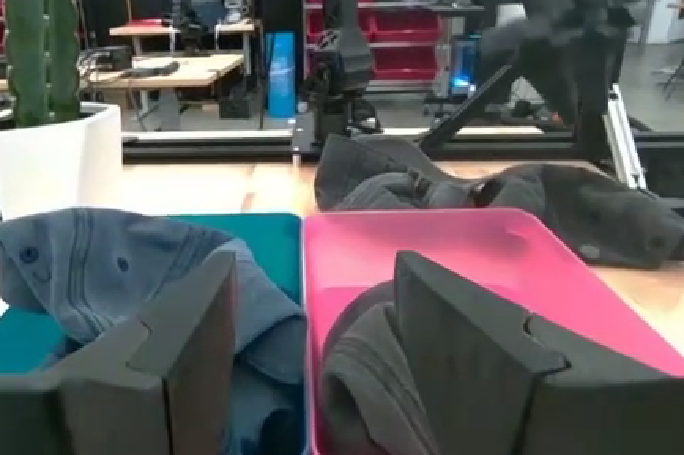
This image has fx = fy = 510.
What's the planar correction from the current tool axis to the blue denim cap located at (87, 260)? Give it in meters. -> 0.119 m to the left / 0.086 m down
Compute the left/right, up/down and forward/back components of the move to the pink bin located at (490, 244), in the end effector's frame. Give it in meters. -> 0.179 m to the right / 0.141 m down / 0.304 m forward
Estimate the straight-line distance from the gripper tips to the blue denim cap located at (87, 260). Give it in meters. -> 0.224 m
